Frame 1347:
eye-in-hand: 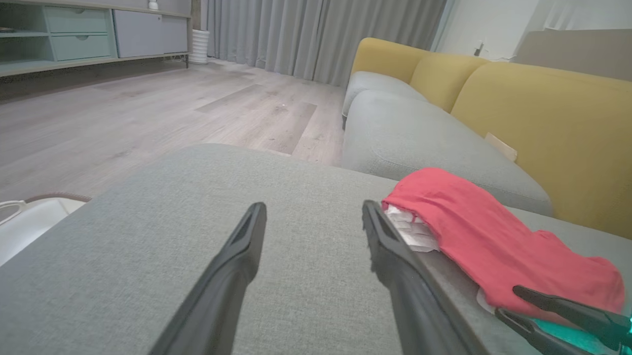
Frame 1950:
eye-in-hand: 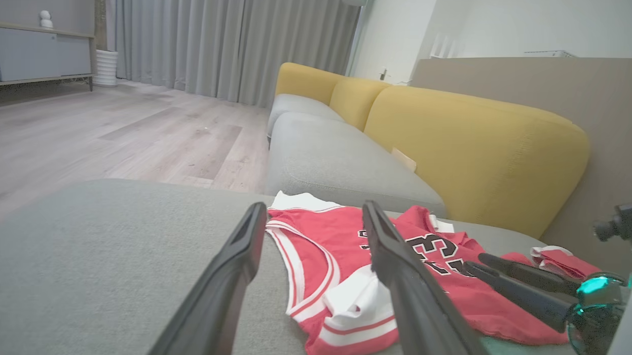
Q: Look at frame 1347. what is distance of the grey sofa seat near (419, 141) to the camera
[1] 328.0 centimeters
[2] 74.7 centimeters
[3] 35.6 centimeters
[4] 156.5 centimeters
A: [2] 74.7 centimeters
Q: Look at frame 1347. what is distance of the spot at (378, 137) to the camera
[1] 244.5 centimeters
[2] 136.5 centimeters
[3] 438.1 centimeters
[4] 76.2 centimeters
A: [4] 76.2 centimeters
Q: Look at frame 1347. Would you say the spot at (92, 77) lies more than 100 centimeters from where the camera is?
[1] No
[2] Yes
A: [2] Yes
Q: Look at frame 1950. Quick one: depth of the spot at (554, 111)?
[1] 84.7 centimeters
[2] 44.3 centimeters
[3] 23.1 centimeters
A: [1] 84.7 centimeters
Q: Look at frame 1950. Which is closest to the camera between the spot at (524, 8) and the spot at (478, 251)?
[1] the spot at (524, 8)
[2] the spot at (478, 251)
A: [2] the spot at (478, 251)
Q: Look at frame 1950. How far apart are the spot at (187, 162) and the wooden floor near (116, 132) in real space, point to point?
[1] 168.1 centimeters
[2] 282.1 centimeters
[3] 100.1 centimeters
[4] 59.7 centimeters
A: [4] 59.7 centimeters
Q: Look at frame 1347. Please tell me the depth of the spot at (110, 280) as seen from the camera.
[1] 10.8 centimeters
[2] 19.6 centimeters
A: [2] 19.6 centimeters
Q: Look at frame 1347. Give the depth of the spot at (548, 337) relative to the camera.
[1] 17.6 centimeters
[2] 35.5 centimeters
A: [1] 17.6 centimeters
